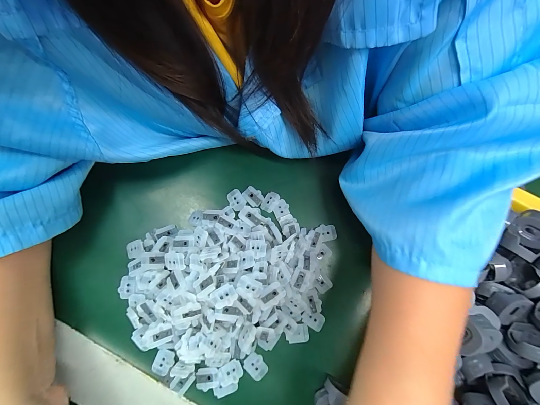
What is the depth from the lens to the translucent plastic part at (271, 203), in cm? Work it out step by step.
Edge pixels: (275, 193), (264, 210)
Actual size across the line of sight ≈ 2.2 cm
Apparent size = sqrt((275 - 264)^2 + (210 - 193)^2) = 20 px
Focal length ≈ 240 px
Distance from the camera = focal length * actual size / apparent size = 240 * 2.2 / 20 = 26.4 cm
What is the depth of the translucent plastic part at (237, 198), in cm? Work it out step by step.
Edge pixels: (230, 191), (241, 209)
Actual size across the line of sight ≈ 2.2 cm
Apparent size = sqrt((241 - 230)^2 + (209 - 191)^2) = 21 px
Distance from the camera = focal length * actual size / apparent size = 240 * 2.2 / 21 = 25.1 cm
